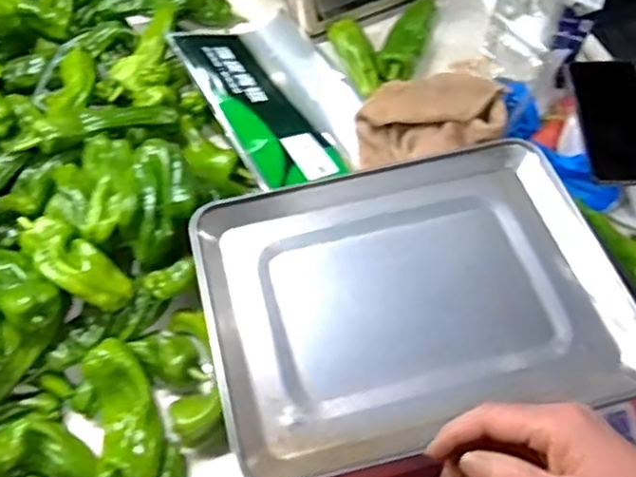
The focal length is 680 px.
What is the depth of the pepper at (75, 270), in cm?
62.9
